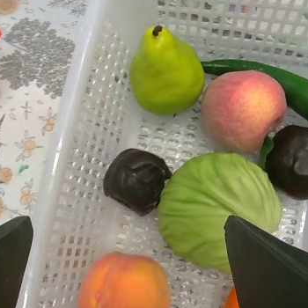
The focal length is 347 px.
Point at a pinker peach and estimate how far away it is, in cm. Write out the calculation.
Pixel: (244, 110)
Edge pixels: (214, 142), (267, 75)
Apparent span = √((267 - 214)² + (142 - 75)²) = 85 px
Physical span ≈ 7.0 cm
Depth = focal length × physical span / apparent span = 347 × 7.0 / 85 = 28.6 cm
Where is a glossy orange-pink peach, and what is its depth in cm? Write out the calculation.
Pixel: (123, 297)
Edge pixels: (80, 288), (168, 307)
Apparent span = √((168 - 80)² + (307 - 288)²) = 90 px
Physical span ≈ 7.4 cm
Depth = focal length × physical span / apparent span = 347 × 7.4 / 90 = 28.5 cm
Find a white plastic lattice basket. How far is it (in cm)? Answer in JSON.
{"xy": [70, 141], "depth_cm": 27.7}
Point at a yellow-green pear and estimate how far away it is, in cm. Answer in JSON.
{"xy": [165, 72], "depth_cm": 29.7}
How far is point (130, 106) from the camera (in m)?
0.366
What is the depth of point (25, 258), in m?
0.140
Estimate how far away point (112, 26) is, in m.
0.302
